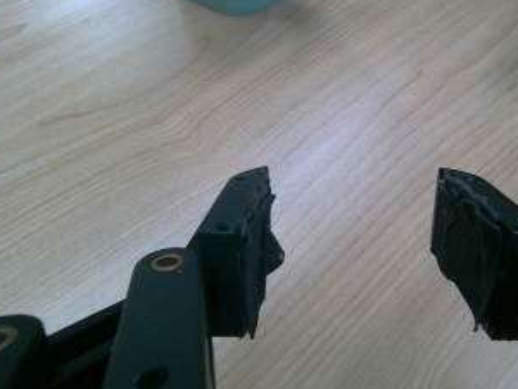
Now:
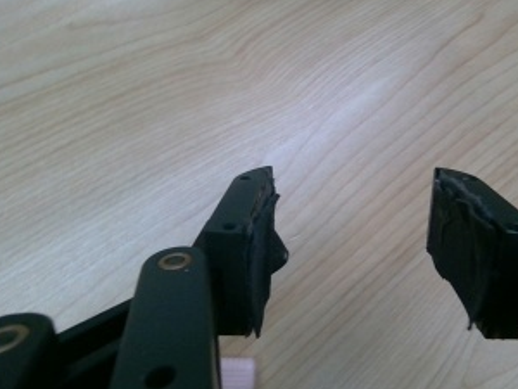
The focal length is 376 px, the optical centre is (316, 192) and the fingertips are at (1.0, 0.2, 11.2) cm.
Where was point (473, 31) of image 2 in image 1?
[413, 87]
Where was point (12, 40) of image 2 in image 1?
out of view
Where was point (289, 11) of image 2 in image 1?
[240, 87]
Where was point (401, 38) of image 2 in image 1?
[345, 101]
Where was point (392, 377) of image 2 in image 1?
out of view
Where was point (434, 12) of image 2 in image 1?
[375, 74]
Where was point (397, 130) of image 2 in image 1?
[347, 186]
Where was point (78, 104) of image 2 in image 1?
[47, 192]
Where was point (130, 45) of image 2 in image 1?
[95, 134]
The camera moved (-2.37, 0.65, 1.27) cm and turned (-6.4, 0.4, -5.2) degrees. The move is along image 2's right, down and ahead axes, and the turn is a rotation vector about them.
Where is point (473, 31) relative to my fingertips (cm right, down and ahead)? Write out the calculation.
Match in image 1: (413, 87)
Lens distortion: small
With the camera's turn undone = (413, 87) rotated by (6.4, -0.4, 5.2) degrees = (425, 50)
Shift in x = 425 - 473 = -48 px
Pixels from centre = 425 - 316 = 109 px
Depth = (focal length * move right - pixels from centre * move ahead) / shift = (376 * (-2.37) - 109 * 1.27) / (-48) = (-891.12 - 138.43) / (-48) = -1029.55 / (-48) = 21.4 cm
Right of the camera = (x - centre x) * depth / focal length = (473 - 316) * 21.4 / 376 = 8.9 cm
Down from the camera = (y - centre y) * depth / focal length = (31 - 192) * 21.4 / 376 = -9.2 cm
Offset = (right, down, depth) - fingertips = (8.9, -9.2, 21.4) - (1.0, 0.2, 11.2) = (7.9, -9.4, 10.2) cm
Between the fingers? no
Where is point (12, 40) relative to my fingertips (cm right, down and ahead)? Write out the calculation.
Match in image 1: out of view, so can't triangulate
Depth ~ 15.3 cm
Right of the camera = (x - centre x) * depth / focal length = (12 - 316) * 15.3 / 376 = -12.4 cm
Down from the camera = (y - centre y) * depth / focal length = (40 - 192) * 15.3 / 376 = -6.2 cm
Offset = (right, down, depth) - fingertips = (-12.4, -6.2, 15.3) - (1.0, 0.2, 11.2) = (-13.4, -6.4, 4.1) cm
Between the fingers? no
